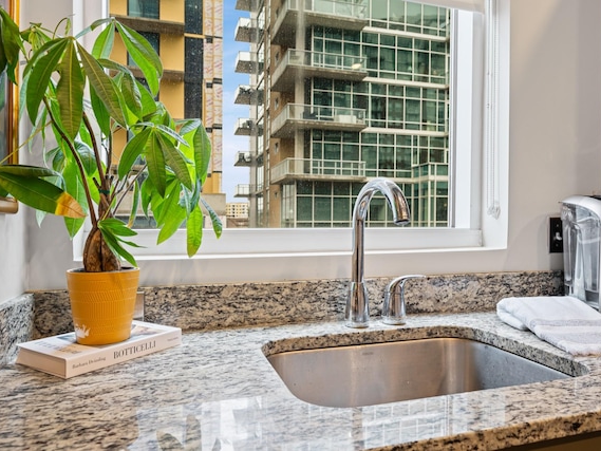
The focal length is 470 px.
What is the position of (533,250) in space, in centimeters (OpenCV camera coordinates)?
(67, 7, 134)

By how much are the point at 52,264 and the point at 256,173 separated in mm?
538

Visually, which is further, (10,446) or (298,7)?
(298,7)

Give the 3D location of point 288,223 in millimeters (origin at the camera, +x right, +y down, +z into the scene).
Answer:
(-32, -6, 1302)

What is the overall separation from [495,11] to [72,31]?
3.72 ft

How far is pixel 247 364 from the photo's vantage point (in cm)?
81

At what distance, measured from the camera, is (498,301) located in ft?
4.20

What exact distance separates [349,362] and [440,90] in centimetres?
90

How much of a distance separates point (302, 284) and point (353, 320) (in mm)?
147

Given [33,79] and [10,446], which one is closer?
[10,446]

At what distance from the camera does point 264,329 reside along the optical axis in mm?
1058

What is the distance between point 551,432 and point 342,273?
0.64 meters

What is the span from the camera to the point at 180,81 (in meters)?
1.23

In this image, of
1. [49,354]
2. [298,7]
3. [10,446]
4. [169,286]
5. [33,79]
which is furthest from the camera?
[298,7]

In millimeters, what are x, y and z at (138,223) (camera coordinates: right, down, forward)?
(-405, -5, 1194)

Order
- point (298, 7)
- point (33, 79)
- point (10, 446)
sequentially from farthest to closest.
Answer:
point (298, 7)
point (33, 79)
point (10, 446)

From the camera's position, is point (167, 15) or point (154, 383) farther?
point (167, 15)

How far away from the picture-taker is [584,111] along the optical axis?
1384 mm

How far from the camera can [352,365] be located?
1.03 metres

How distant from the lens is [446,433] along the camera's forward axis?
1.80 feet

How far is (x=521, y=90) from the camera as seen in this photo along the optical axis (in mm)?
1324

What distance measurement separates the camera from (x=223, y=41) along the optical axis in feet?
4.13

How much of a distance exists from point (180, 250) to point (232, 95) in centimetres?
44
